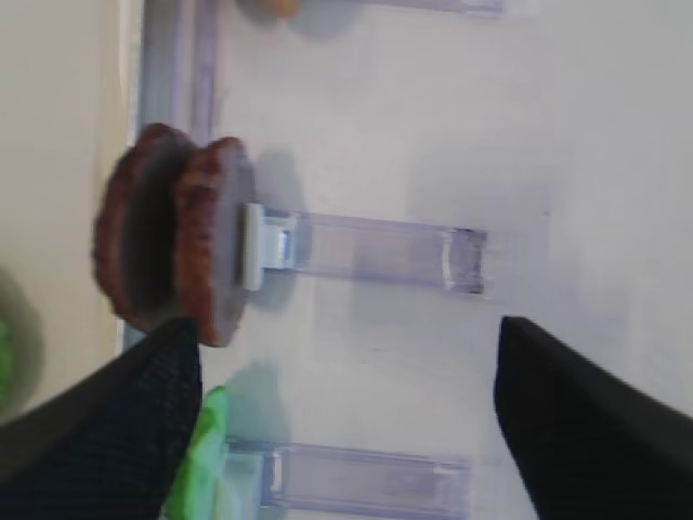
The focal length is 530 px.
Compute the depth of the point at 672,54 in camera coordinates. 0.281 m.
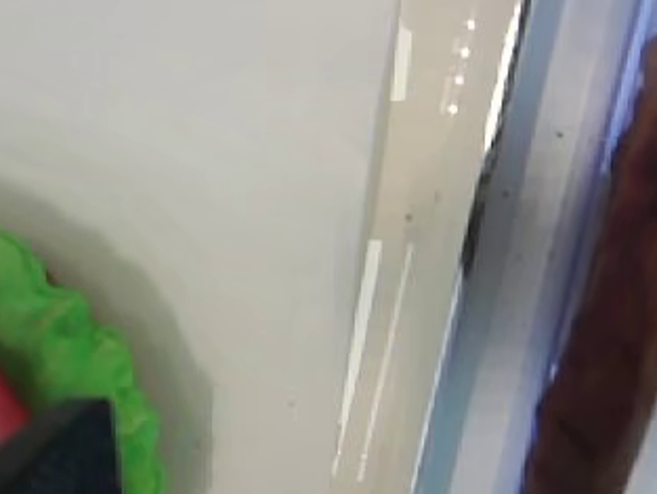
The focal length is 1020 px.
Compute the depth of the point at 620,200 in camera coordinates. 0.138 m.
